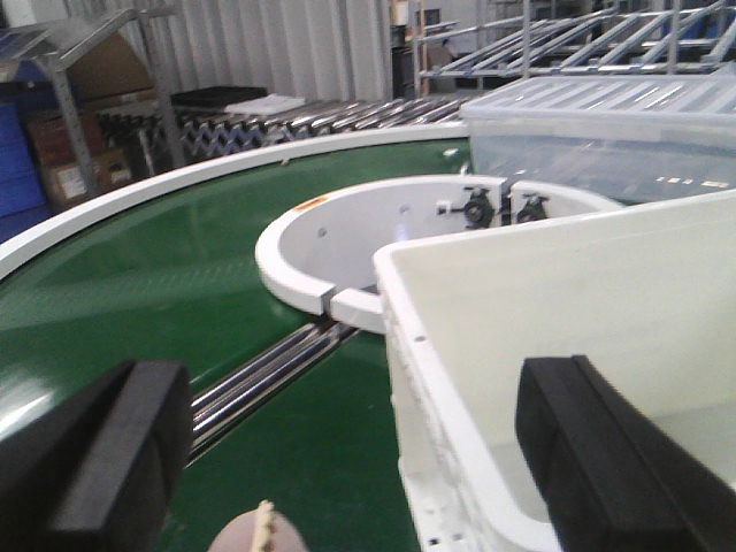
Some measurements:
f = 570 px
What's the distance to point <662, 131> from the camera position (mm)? 991
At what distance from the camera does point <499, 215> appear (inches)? 46.2
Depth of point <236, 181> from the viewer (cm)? 154.1
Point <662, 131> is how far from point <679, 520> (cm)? 106.9
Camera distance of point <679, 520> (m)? 0.077
